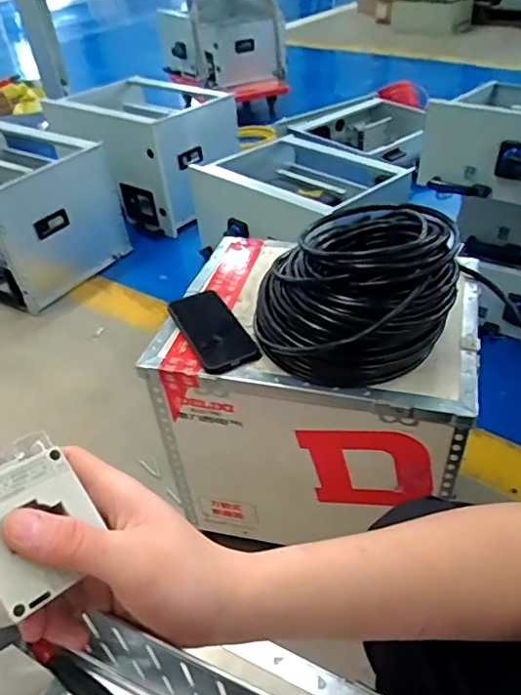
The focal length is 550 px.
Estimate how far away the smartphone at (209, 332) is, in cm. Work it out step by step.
Edges: (190, 295), (236, 368)
Physical size parallel to the image plane ~ 12.2 cm
Apparent size = sqrt((236 - 190)**2 + (368 - 295)**2) = 86 px
Depth = focal length * physical size / apparent size = 550 * 12.2 / 86 = 78.0 cm
